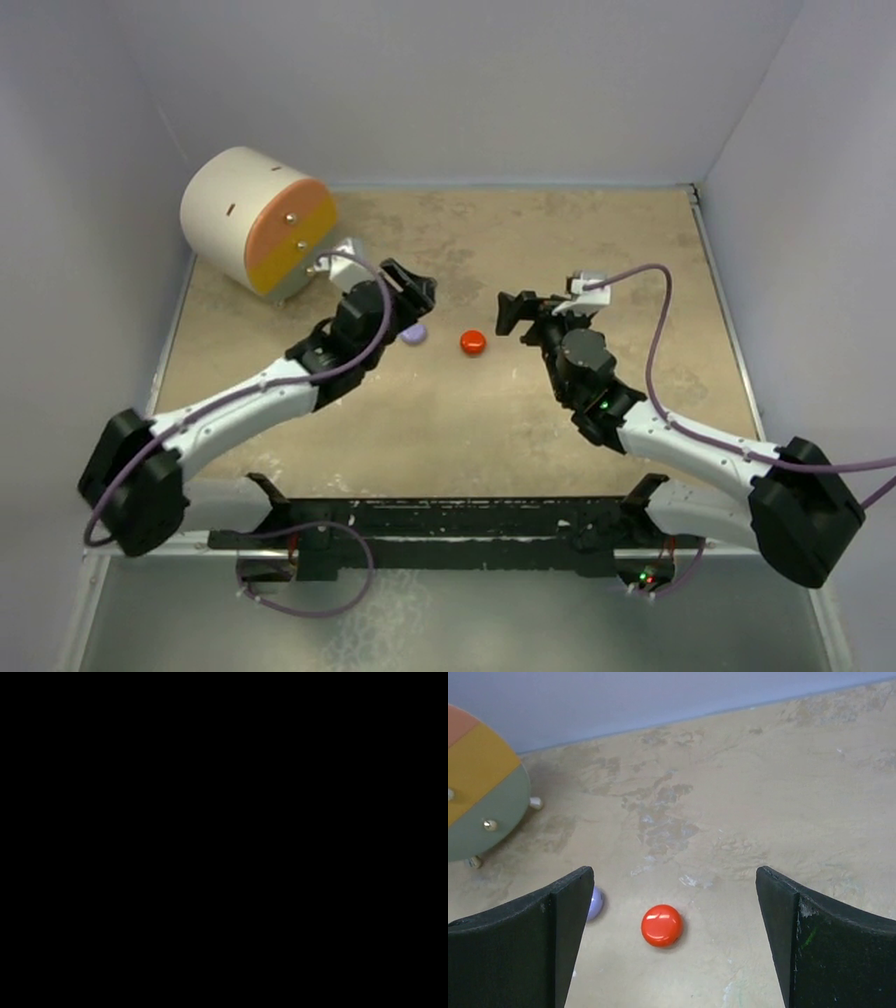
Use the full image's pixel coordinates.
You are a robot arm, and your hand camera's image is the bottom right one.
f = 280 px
The off-center distance of the red case at (661, 926) from the gripper centerline is 0.016 metres to the left.
Moving straight along its axis, the tool tip reaches the level of the red case at (661, 926) after 0.040 metres.
